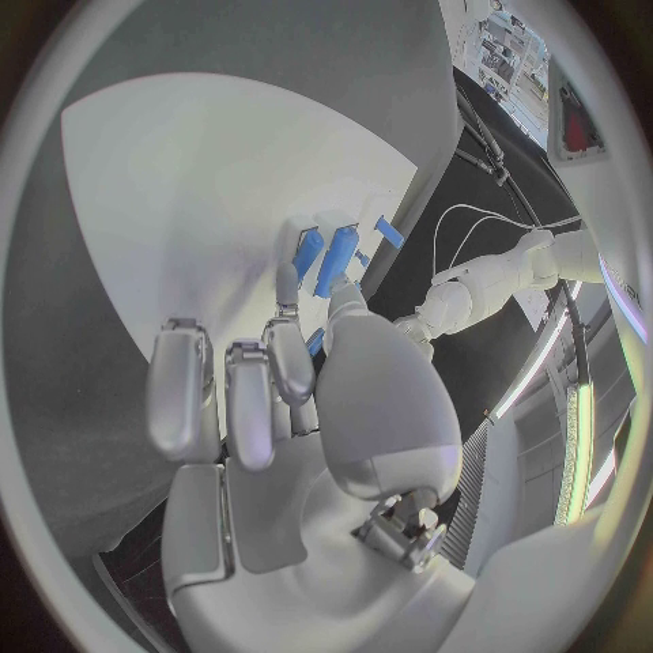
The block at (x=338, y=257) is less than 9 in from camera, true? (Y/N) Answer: Y
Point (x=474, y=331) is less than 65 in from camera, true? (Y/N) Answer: Y
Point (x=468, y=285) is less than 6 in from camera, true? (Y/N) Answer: N
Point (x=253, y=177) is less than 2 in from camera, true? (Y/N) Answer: N
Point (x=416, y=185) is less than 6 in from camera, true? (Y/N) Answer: N
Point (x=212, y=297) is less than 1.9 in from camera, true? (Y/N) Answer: N
